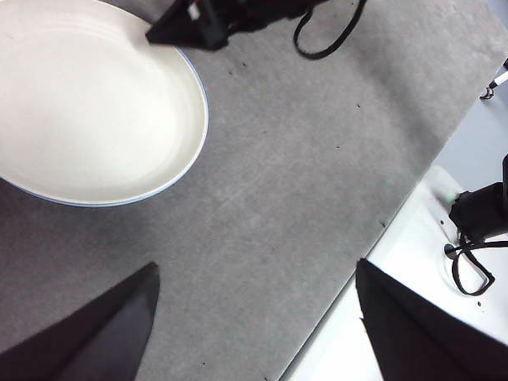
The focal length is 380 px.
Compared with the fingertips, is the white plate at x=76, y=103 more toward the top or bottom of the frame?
The white plate at x=76, y=103 is nearer the top of the frame than the fingertips.
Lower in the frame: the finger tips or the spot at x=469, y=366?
In the frame, the spot at x=469, y=366 appears lower than the finger tips.
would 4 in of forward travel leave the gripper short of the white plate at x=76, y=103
Yes.
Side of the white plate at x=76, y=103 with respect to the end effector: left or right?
I'm going with left.
